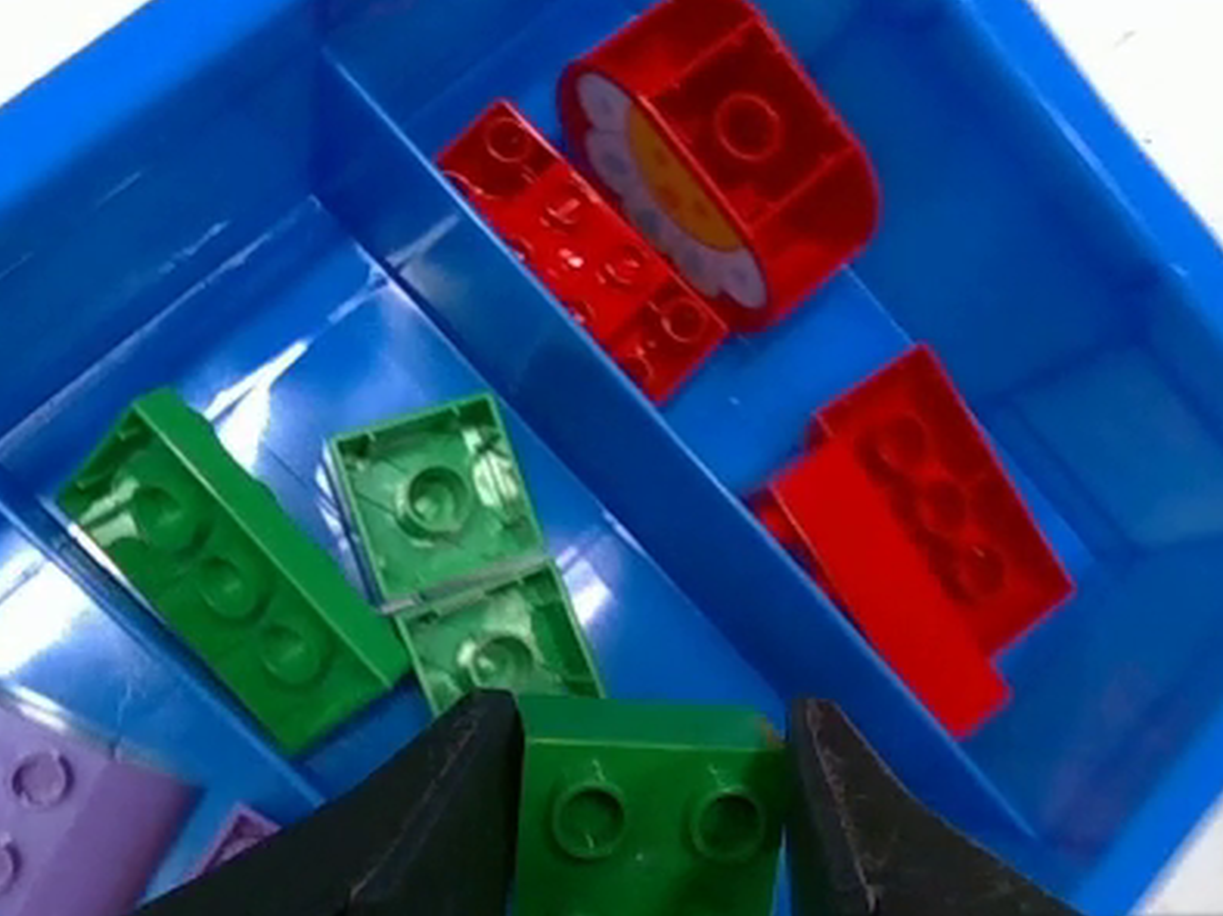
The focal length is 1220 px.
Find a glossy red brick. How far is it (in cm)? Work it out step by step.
Location: (907, 420)
Edges: (862, 382), (1028, 625)
Span in the image = sqrt((1028 - 862)^2 + (625 - 382)^2) = 294 px
True span ≈ 6.3 cm
Depth = focal length * true span / span in the image = 1220 * 6.3 / 294 = 26.1 cm
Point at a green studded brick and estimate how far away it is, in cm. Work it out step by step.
Location: (429, 482)
Edges: (352, 524), (517, 469)
Span in the image = sqrt((517 - 352)^2 + (524 - 469)^2) = 174 px
True span ≈ 3.2 cm
Depth = focal length * true span / span in the image = 1220 * 3.2 / 174 = 22.4 cm
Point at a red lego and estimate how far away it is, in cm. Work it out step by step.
Location: (699, 122)
Edges: (624, 28), (821, 281)
Span in the image = sqrt((821 - 624)^2 + (281 - 28)^2) = 321 px
True span ≈ 6.1 cm
Depth = focal length * true span / span in the image = 1220 * 6.1 / 321 = 23.2 cm
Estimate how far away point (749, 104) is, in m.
0.229
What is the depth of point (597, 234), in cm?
23.8
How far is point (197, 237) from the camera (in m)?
0.208
